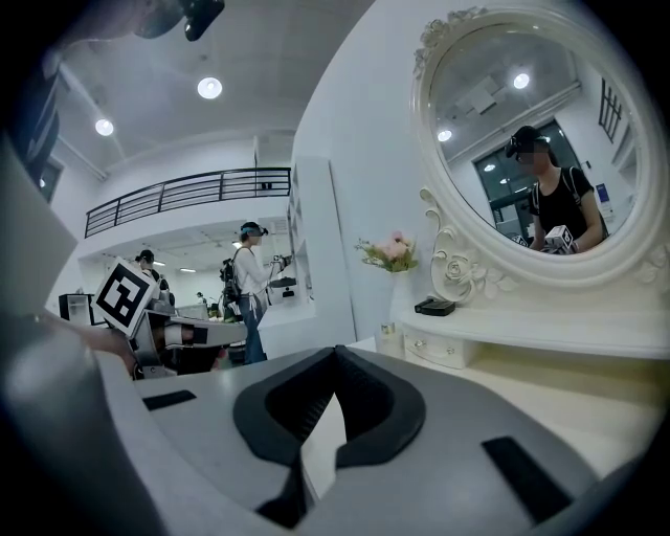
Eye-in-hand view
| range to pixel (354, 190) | 809 mm |
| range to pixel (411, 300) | 433 mm |
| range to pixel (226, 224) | 2828 mm |
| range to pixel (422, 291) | 451 mm |
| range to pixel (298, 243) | 1319 mm |
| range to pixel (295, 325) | 910 mm |
